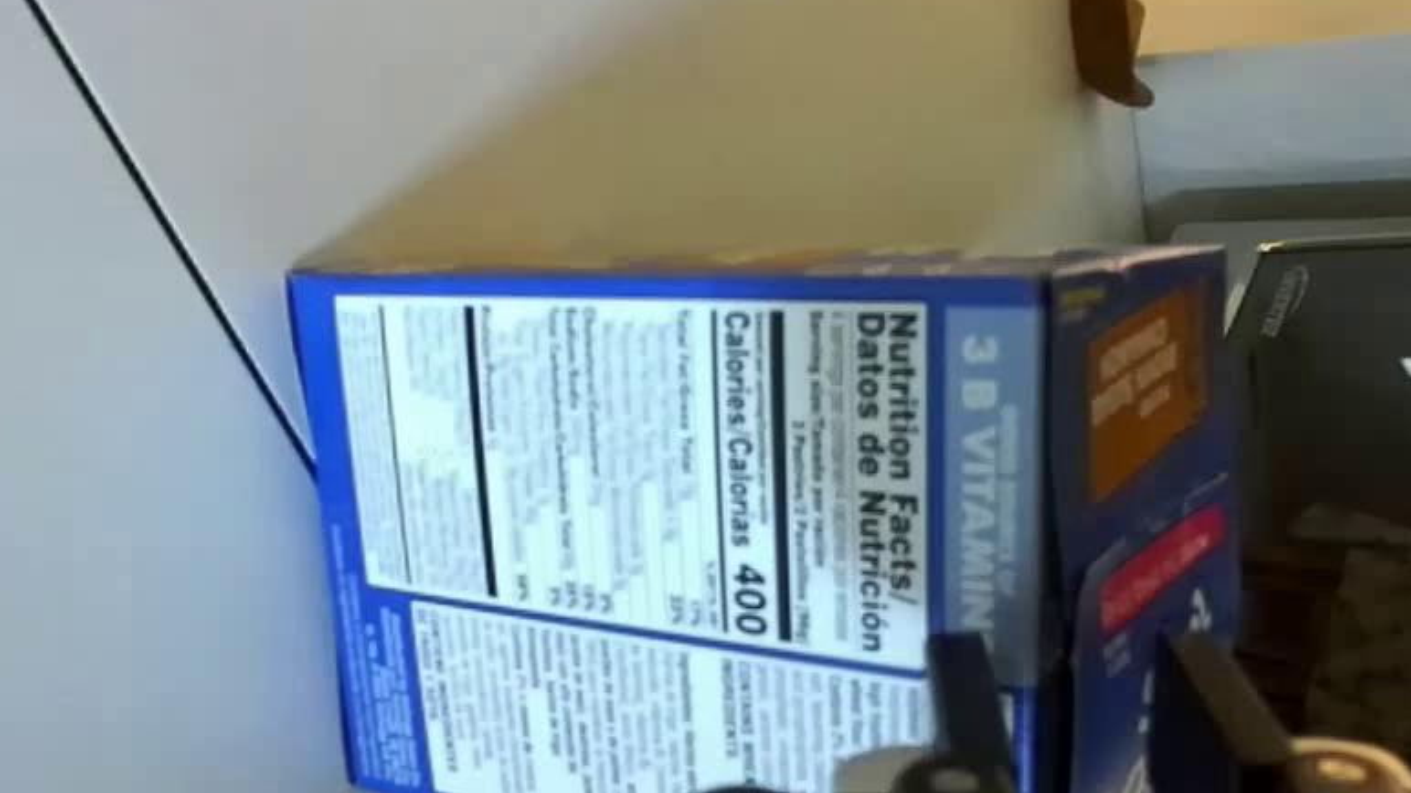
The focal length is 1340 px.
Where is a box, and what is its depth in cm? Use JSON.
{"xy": [708, 475], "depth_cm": 18.9}
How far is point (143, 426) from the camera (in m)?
0.209
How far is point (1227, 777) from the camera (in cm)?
13.8
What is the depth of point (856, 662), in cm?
18.6
